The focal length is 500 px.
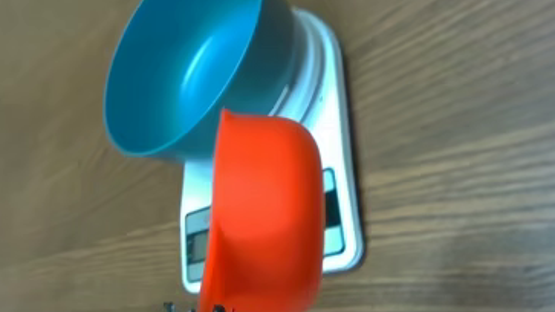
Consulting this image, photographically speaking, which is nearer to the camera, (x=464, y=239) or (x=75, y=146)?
(x=464, y=239)

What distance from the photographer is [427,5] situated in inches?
13.86

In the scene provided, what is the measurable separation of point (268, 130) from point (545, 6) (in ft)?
0.771

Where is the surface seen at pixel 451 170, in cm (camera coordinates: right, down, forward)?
(9.9, 0.8, 29.8)

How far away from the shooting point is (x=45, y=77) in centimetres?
80.9

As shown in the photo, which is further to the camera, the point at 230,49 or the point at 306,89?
the point at 230,49

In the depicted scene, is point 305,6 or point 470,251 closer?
point 470,251

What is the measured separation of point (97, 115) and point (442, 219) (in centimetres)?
47.5

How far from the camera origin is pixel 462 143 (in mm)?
300

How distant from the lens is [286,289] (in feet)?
0.411

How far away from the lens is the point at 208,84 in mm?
410

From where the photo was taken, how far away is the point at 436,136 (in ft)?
1.023

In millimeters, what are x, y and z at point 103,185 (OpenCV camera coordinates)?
(-199, 34, 549)

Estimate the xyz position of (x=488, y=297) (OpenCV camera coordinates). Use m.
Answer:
(0.105, 0.071, 0.262)

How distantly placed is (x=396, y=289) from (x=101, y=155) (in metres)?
0.406

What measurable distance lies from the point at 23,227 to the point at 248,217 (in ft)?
2.087

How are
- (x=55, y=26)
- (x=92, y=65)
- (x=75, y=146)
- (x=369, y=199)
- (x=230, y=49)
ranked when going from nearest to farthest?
(x=369, y=199) < (x=230, y=49) < (x=75, y=146) < (x=92, y=65) < (x=55, y=26)

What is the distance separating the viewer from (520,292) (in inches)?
9.98

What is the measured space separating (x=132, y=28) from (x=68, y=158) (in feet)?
0.994

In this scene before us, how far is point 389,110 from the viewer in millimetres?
340

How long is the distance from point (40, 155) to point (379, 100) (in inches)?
21.78

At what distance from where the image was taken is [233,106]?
0.987 ft

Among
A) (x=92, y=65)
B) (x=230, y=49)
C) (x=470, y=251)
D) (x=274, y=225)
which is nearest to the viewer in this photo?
(x=274, y=225)
